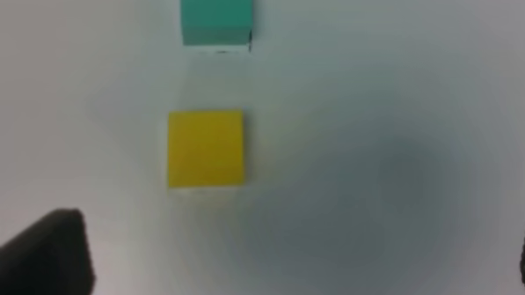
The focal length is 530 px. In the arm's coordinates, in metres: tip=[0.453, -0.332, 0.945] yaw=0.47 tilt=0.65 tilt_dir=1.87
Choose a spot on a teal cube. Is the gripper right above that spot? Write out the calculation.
Teal cube: pixel (215, 0)
Spot straight below the gripper: (244, 230)
Offset right in the picture ≈ -0.021 m
Offset up in the picture ≈ 0.127 m
Picture right, in the arm's axes = (cos(yaw), sin(yaw)) = (cos(0.47), sin(0.47)) = (0.892, 0.453)
Picture up, in the arm's axes = (-sin(yaw), cos(yaw)) = (-0.453, 0.892)
Move = offset right × picture right + offset up × picture up = -0.021 × (0.892, 0.453) + 0.127 × (-0.453, 0.892) = (-0.076, 0.104) m
New position = tip + move = (0.453, -0.332) + (-0.076, 0.104) = (0.377, -0.228) m
Length of the move = √((-0.076)² + 0.104²) = 0.129 m
Lined up (within 0.02 m)? 0.129 ≥ 0.02, so no
